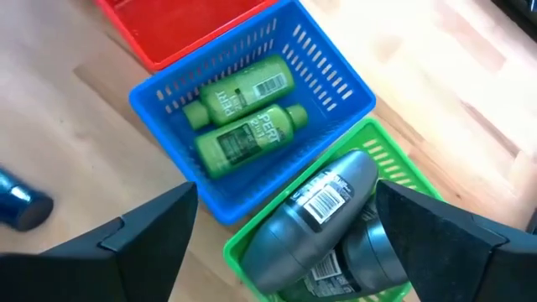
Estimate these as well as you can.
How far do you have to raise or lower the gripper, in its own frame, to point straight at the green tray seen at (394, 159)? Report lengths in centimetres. Down 2.8 cm.
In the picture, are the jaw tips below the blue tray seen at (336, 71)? Yes.
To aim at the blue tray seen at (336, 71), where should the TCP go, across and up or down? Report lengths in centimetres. Right 4.7 cm, up 3.7 cm.
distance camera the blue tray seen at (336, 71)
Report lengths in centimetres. 22.9 cm.
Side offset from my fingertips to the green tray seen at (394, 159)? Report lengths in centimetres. Right 9.1 cm.
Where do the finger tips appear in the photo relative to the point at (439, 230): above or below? Above.
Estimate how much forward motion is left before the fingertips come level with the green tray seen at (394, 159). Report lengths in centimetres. 10.8 cm.
